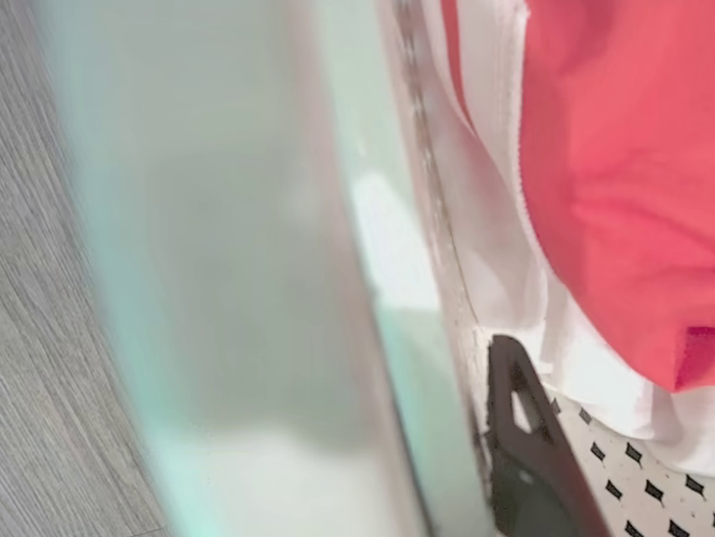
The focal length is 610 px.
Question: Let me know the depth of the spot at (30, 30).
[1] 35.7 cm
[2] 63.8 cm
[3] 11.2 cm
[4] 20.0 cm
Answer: 1

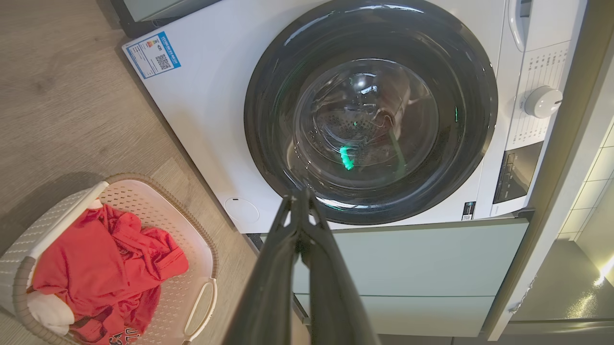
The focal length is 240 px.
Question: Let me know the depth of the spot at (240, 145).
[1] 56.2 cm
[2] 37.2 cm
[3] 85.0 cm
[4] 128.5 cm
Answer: 1

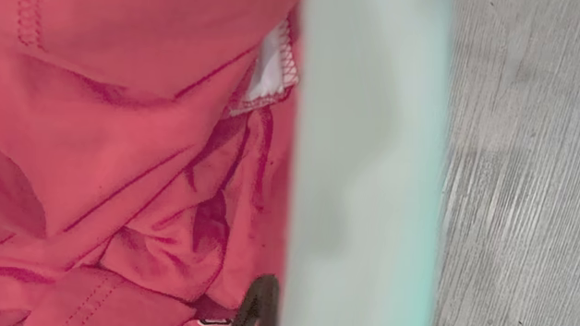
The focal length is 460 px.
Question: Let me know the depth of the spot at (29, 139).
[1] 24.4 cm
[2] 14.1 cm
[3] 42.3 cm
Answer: 2

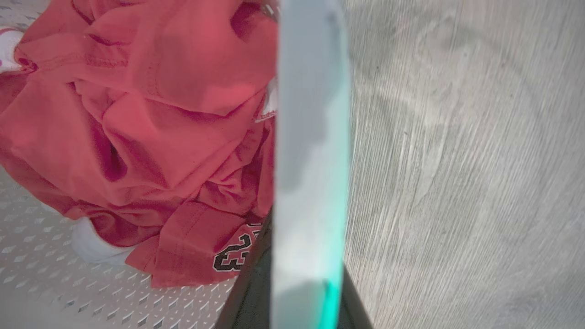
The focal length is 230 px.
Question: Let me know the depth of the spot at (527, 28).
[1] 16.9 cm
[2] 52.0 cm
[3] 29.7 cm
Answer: 1

